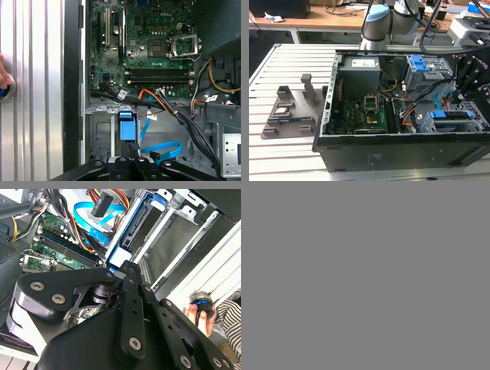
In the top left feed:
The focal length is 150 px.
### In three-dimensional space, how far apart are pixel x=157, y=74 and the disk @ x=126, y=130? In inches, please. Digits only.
7.2

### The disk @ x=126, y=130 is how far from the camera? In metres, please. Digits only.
0.211

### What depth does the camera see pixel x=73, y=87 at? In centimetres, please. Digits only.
19.5

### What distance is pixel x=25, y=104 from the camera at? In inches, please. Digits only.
14.5

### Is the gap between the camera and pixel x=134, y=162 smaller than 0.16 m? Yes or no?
yes

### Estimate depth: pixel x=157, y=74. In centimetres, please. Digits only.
34.6

